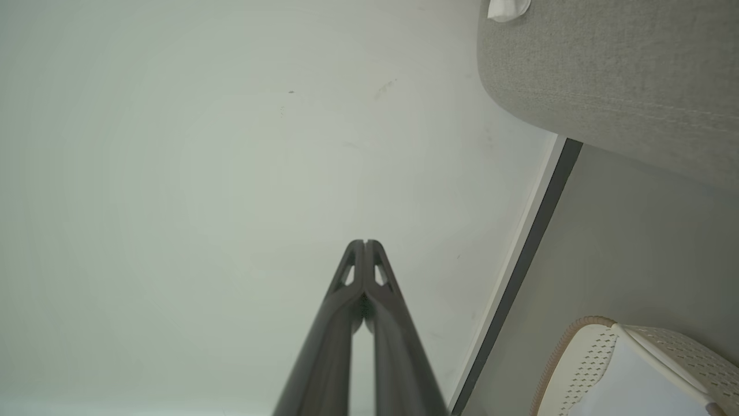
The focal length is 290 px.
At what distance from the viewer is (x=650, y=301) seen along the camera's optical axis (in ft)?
1.41

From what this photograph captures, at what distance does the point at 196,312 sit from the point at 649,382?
90.2 cm

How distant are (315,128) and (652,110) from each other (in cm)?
47.8

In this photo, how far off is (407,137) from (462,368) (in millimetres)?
732

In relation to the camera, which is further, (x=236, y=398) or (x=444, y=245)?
(x=236, y=398)

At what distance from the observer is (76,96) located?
18.68 inches

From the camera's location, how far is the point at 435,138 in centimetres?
55.2

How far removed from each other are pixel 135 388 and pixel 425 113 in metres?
1.13

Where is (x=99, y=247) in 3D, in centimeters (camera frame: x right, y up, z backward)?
(-60.4, -3.9, -61.3)

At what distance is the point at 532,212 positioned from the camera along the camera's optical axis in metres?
0.63

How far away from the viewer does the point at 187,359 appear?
79.4cm

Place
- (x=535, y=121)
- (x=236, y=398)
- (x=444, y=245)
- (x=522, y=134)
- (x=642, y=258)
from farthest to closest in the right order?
1. (x=236, y=398)
2. (x=444, y=245)
3. (x=522, y=134)
4. (x=642, y=258)
5. (x=535, y=121)

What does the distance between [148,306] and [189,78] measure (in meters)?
0.56

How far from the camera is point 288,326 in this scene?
76.1cm

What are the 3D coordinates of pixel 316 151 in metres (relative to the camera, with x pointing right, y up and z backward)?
(-0.102, 0.153, -0.553)

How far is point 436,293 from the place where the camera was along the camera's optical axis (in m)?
0.73

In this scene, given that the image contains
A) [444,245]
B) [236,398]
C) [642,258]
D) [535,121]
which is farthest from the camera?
[236,398]

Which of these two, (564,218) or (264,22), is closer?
(264,22)

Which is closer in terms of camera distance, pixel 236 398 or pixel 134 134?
pixel 134 134

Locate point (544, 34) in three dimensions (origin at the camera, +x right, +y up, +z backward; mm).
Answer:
(146, 161, -224)

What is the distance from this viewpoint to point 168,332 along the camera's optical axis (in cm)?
74.3

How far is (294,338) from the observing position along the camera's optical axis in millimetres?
782

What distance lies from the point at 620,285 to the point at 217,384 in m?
1.06
